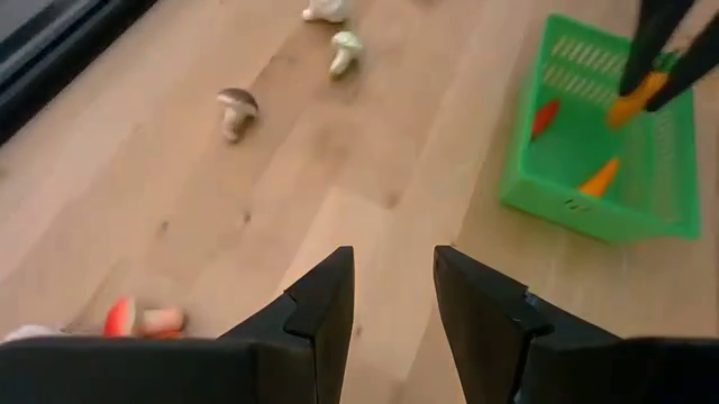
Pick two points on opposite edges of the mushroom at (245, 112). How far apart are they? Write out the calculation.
Physical size ≈ 2.4 cm
Edges: (224, 116), (258, 110)
Size in the image = √((258 − 224)² + (116 − 110)²) = 35 px
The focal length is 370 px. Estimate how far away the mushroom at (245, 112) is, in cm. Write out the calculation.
Depth = focal length × physical size / size in the image = 370 × 2.4 / 35 = 25.4 cm
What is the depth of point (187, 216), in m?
0.235
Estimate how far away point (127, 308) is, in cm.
19.3
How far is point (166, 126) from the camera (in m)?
0.259
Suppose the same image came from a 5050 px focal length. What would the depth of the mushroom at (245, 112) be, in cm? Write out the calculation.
Depth = focal length × physical size / size in the image = 5050 × 2.4 / 35 = 346.3 cm
